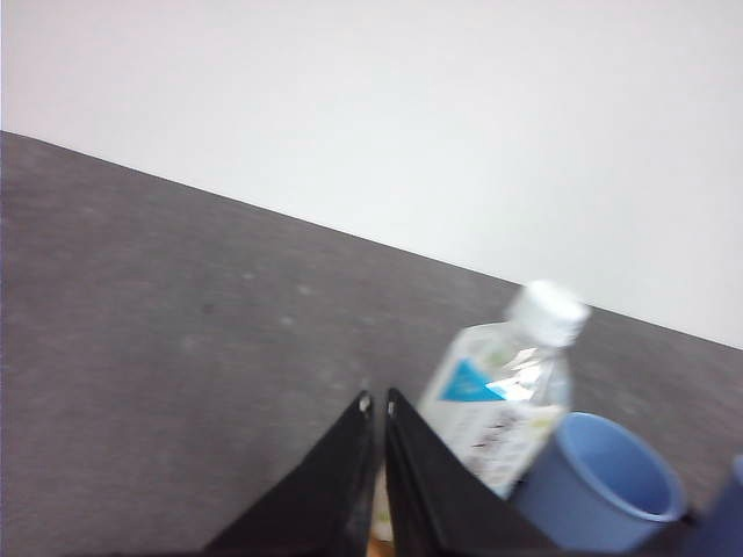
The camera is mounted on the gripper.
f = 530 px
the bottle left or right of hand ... Right.
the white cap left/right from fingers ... 75 millimeters right.
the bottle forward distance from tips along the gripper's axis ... 103 millimeters.
